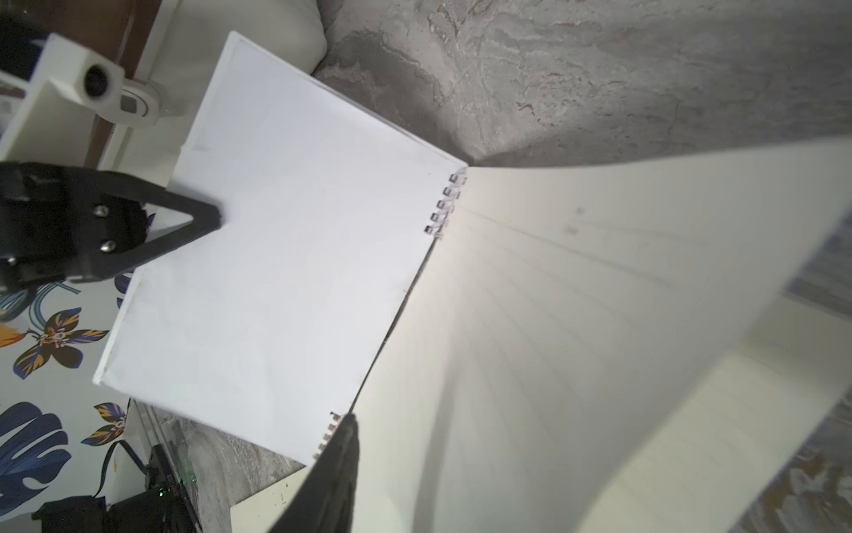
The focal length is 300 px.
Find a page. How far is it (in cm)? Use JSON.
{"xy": [253, 324], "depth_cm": 23.2}
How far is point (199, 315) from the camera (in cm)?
22.8
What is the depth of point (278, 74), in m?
0.202
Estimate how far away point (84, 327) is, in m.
0.549
